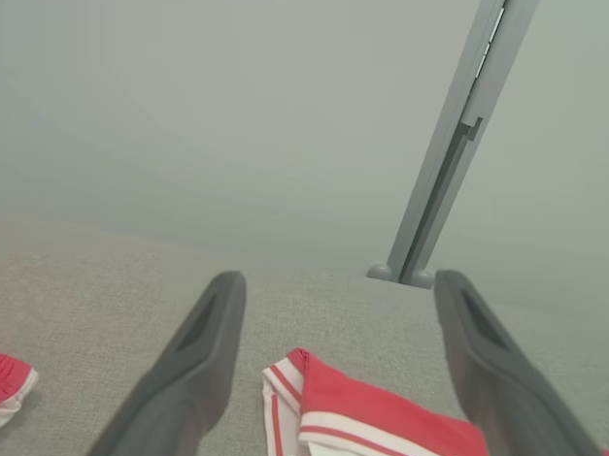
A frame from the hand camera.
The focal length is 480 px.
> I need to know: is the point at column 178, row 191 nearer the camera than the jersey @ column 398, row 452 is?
No.
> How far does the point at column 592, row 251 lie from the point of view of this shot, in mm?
That's 756mm.
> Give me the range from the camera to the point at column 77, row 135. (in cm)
Maybe 67.9cm.
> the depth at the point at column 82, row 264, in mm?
Estimated at 376mm.
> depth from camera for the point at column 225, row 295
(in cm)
Close to 9.5cm.
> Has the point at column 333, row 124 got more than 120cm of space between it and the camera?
No.
